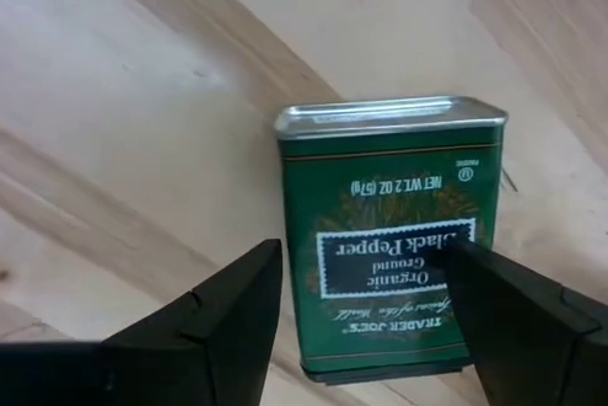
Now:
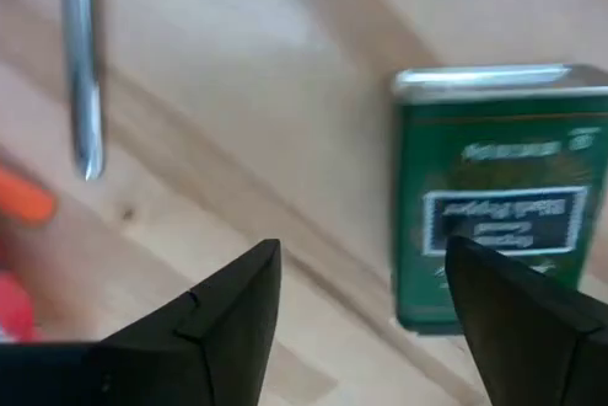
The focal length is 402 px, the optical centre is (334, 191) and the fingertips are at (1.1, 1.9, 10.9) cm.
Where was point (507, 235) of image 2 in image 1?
[403, 273]
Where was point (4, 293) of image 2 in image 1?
out of view
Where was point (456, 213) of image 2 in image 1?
[348, 254]
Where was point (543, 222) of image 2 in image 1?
[435, 257]
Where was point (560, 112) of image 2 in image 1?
[441, 145]
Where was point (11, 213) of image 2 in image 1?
out of view
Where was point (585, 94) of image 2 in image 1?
[462, 126]
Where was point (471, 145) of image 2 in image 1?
[356, 181]
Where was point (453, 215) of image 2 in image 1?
[346, 256]
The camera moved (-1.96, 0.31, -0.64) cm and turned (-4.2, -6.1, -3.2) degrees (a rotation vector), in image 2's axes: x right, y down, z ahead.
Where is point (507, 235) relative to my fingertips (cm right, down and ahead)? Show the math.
Same point in image 1: (403, 273)
Lens distortion: small
With the camera's turn undone = (403, 273) rotated by (4.2, 6.1, 3.2) degrees = (443, 249)
Shift in x = 443 - 507 = -64 px
Pixels from centre = 443 - 334 = 109 px
Depth = (focal length × move right - pixels from centre × move ahead) / shift = (402 × (-1.96) - 109 × (-0.64)) / (-64) = (-787.92 - (-69.76)) / (-64) = -718.16 / (-64) = 11.2 cm
Right of the camera = (x - centre x) × depth / focal length = (507 - 334) × 11.2 / 402 = 4.8 cm
Down from the camera = (y - centre y) × depth / focal length = (235 - 191) × 11.2 / 402 = 1.2 cm
Offset = (right, down, depth) - fingertips = (4.8, 1.2, 11.2) - (1.1, 1.9, 10.9) = (3.7, -0.7, 0.3) cm
Would closing now pinch that exact spot? maybe
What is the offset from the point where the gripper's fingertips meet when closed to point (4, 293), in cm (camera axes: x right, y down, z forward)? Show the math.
Same point in image 1: out of view, so can't triangulate
Depth by eye ≈ 14.7 cm
Right of the camera ≈ -12.2 cm
Down from the camera ≈ 3.8 cm
Offset = (right, down, depth) - fingertips = (-12.2, 3.8, 14.7) - (1.1, 1.9, 10.9) = (-13.3, 1.9, 3.8) cm
Would closing now pinch that exact spot? no
